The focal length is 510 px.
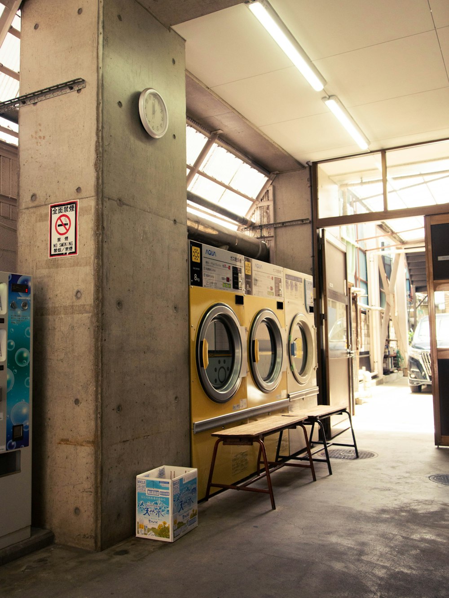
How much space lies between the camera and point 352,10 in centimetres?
367

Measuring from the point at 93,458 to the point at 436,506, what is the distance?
2.43 meters

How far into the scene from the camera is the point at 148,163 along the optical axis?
347 centimetres

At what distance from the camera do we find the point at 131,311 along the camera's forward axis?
3219 millimetres

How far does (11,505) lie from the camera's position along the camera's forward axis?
2.80 meters

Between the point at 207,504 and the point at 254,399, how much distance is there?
3.67 ft

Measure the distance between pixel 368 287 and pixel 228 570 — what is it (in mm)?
12603

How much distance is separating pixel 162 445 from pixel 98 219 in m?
1.54

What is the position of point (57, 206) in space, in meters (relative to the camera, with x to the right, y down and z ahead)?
(-1.04, -0.58, 3.18)

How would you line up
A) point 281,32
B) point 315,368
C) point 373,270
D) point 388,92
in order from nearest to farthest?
point 281,32, point 388,92, point 315,368, point 373,270

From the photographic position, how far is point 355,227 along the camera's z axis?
13055 mm

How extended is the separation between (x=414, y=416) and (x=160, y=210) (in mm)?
6011

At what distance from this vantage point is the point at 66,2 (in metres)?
3.29

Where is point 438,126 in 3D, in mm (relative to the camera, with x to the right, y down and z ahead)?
(2379, -1918, 5664)

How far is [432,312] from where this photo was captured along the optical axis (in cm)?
573

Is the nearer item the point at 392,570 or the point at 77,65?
the point at 392,570

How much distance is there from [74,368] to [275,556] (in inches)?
61.4

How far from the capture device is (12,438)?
2.85m

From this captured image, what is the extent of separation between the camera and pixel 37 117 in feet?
11.0

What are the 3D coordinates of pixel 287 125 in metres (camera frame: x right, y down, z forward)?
(0.68, -1.88, 5.55)

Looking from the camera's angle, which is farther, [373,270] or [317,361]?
[373,270]

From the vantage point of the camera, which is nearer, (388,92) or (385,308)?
(388,92)

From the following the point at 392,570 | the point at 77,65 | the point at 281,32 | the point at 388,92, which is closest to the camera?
the point at 392,570
